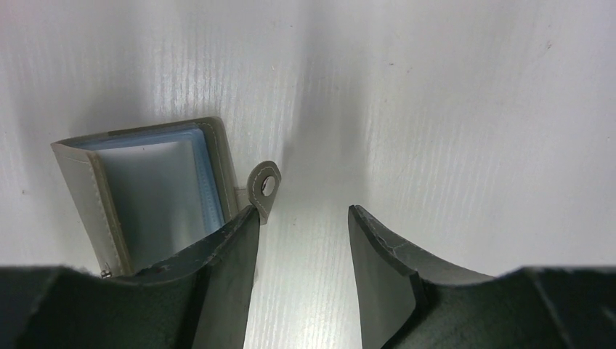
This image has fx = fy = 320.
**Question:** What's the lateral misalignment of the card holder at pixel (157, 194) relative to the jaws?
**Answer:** Probably 0.061 m left.

